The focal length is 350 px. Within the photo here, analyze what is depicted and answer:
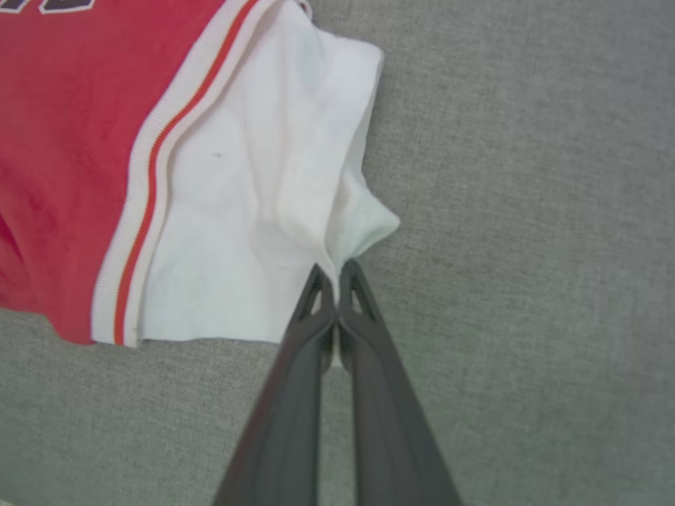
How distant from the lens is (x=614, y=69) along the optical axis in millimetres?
141

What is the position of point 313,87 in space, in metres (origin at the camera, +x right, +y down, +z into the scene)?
(-0.009, -0.061, 0.124)

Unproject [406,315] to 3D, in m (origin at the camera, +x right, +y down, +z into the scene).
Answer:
(0.026, 0.024, 0.134)

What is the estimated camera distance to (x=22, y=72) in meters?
0.138

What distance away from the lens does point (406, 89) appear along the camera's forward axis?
0.139 meters

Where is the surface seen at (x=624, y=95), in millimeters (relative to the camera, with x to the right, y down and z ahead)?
(120, -66, 139)

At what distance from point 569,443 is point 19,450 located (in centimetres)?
23.1

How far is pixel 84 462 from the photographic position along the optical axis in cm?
14.0

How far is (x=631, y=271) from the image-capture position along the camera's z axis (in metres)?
0.133

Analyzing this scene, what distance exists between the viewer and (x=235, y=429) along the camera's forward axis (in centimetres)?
13.6

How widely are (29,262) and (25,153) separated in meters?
0.046

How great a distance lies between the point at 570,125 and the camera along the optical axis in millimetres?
138

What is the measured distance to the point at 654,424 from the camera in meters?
0.129

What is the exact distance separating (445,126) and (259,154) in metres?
0.075

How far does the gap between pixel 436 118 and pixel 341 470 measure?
0.146 meters

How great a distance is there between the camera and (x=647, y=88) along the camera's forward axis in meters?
0.140

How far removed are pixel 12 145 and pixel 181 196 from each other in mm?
78

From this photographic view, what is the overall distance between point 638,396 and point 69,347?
230mm
